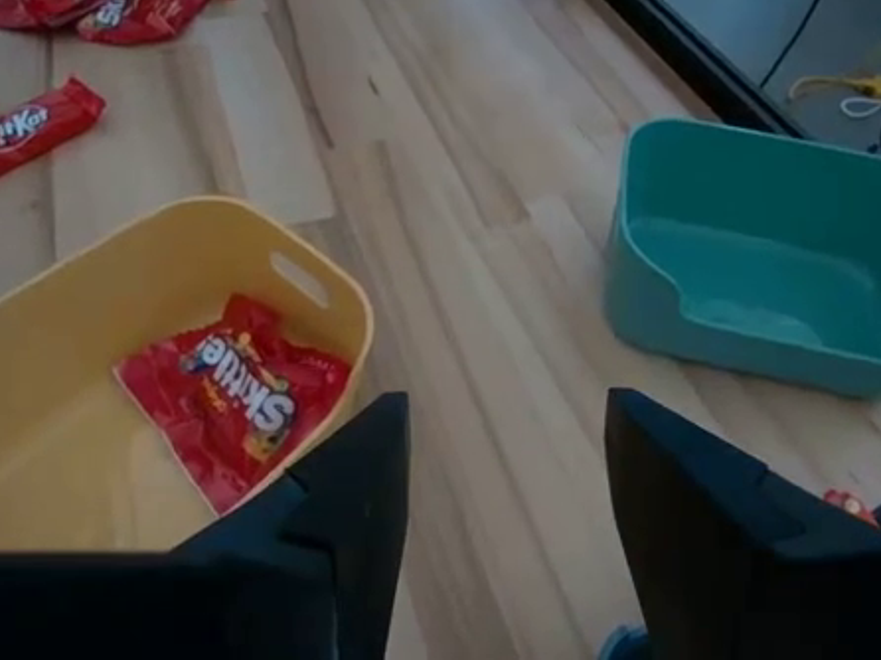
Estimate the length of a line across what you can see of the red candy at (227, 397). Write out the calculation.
True size ≈ 6.1 cm
Edges: (168, 441), (299, 345)
Size in pixels = √((299 − 168)² + (441 − 345)²) = 162 px
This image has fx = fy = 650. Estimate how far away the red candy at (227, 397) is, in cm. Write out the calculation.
Depth = focal length × true size / size in pixels = 650 × 6.1 / 162 = 24.5 cm
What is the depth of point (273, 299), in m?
0.264
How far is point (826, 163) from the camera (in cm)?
29.7
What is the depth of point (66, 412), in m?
0.252
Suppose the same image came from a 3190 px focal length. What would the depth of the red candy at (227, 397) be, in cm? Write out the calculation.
Depth = focal length × true size / size in pixels = 3190 × 6.1 / 162 = 120.1 cm
